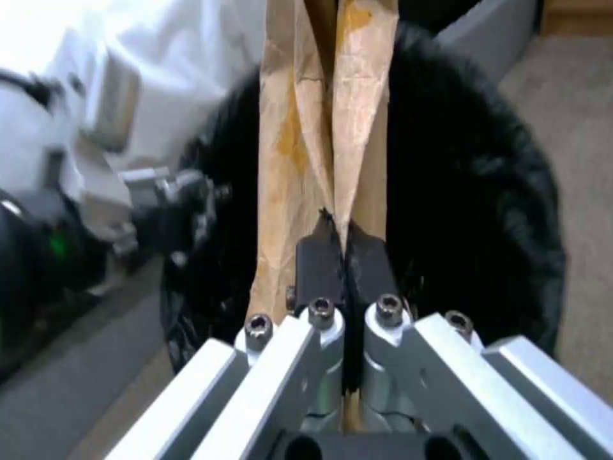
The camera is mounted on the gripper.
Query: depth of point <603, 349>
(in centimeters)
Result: about 45.4 centimeters
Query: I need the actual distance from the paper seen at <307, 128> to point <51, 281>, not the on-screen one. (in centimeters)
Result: about 14.6 centimeters
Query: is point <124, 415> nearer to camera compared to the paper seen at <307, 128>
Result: no
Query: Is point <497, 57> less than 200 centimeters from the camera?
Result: yes
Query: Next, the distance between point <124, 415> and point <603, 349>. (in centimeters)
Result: about 87.4 centimeters
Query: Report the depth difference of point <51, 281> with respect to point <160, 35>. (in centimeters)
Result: about -31.0 centimeters
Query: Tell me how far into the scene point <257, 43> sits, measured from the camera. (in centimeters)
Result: about 53.5 centimeters
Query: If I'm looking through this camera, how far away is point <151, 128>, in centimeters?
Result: about 48.0 centimeters
